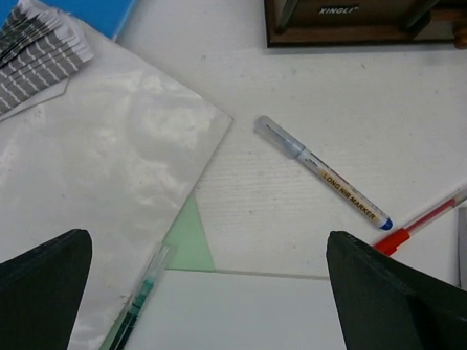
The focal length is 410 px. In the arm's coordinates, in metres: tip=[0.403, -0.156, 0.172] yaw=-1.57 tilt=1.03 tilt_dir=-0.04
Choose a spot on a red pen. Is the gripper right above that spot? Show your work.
Red pen: pixel (390, 245)
Spot straight below the gripper: (203, 244)
Error right in the image ~ 0.145 m
Error up in the image ~ -0.001 m
Image right, in the arm's axes = (cos(yaw), sin(yaw)) = (cos(-1.57), sin(-1.57)) = (0.001, -1.000)
Image up, in the arm's axes = (-sin(yaw), cos(yaw)) = (1.000, 0.001)
Move = error right * image right + error up * image up = 0.145 * (0.001, -1.000) + (-0.001) * (1.000, 0.001) = (-0.001, -0.145) m
Target = tip + move = (0.403, -0.156) + (-0.001, -0.145) = (0.402, -0.301) m
Distance to move = sqrt((-0.001)**2 + (-0.145)**2) = 0.145 m
Lined up (within 0.02 m)? 0.145 >= 0.02, so no
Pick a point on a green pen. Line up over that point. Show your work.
Green pen: pixel (156, 265)
Spot straight below the gripper: (203, 244)
Error right in the image ~ -0.036 m
Error up in the image ~ -0.016 m
Image right, in the arm's axes = (cos(yaw), sin(yaw)) = (cos(-1.57), sin(-1.57)) = (0.001, -1.000)
Image up, in the arm's axes = (-sin(yaw), cos(yaw)) = (1.000, 0.001)
Move = error right * image right + error up * image up = -0.036 * (0.001, -1.000) + (-0.016) * (1.000, 0.001) = (-0.016, 0.036) m
Target = tip + move = (0.403, -0.156) + (-0.016, 0.036) = (0.387, -0.120) m
Distance to move = sqrt((-0.016)**2 + 0.036**2) = 0.039 m
Lined up before moving (within 0.02 m)? 0.039 >= 0.02, so no
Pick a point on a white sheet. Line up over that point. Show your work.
White sheet: pixel (106, 159)
Spot straight below the gripper: (203, 244)
Error right in the image ~ -0.072 m
Error up in the image ~ 0.062 m
Image right, in the arm's axes = (cos(yaw), sin(yaw)) = (cos(-1.57), sin(-1.57)) = (0.001, -1.000)
Image up, in the arm's axes = (-sin(yaw), cos(yaw)) = (1.000, 0.001)
Move = error right * image right + error up * image up = -0.072 * (0.001, -1.000) + 0.062 * (1.000, 0.001) = (0.062, 0.072) m
Target = tip + move = (0.403, -0.156) + (0.062, 0.072) = (0.465, -0.084) m
Distance to move = sqrt(0.062**2 + 0.072**2) = 0.095 m
Lined up before moving (within 0.02 m)? 0.095 >= 0.02, so no
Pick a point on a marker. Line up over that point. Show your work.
Marker: pixel (266, 127)
Spot straight below the gripper: (203, 244)
Error right in the image ~ 0.049 m
Error up in the image ~ 0.092 m
Image right, in the arm's axes = (cos(yaw), sin(yaw)) = (cos(-1.57), sin(-1.57)) = (0.001, -1.000)
Image up, in the arm's axes = (-sin(yaw), cos(yaw)) = (1.000, 0.001)
Move = error right * image right + error up * image up = 0.049 * (0.001, -1.000) + 0.092 * (1.000, 0.001) = (0.092, -0.049) m
Target = tip + move = (0.403, -0.156) + (0.092, -0.049) = (0.495, -0.205) m
Distance to move = sqrt(0.092**2 + (-0.049)**2) = 0.104 m
Lined up before moving (within 0.02 m)? 0.104 >= 0.02, so no
